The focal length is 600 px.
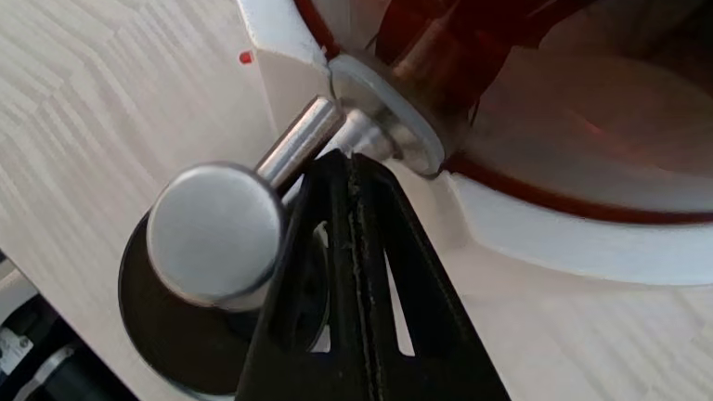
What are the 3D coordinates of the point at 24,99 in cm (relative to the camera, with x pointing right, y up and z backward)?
(-21.9, 6.7, -37.3)

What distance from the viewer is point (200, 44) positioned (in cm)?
38.1

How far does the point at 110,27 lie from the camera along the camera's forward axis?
1.257ft

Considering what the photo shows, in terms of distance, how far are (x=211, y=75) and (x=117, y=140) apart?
0.07 metres

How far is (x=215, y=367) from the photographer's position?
7.75 inches

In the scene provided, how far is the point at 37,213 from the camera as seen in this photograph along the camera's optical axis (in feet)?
1.17

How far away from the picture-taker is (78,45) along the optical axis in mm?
380

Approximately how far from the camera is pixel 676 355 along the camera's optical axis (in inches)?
13.93

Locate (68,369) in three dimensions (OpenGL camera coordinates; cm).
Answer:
(-43.1, -25.3, -85.2)

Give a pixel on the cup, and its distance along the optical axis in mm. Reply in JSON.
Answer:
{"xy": [162, 339], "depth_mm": 198}

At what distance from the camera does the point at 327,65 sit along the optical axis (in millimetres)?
125

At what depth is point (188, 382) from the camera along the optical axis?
7.70 inches

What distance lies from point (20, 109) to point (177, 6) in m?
0.12

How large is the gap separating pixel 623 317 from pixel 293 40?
0.30 meters

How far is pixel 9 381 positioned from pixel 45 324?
9.9 cm
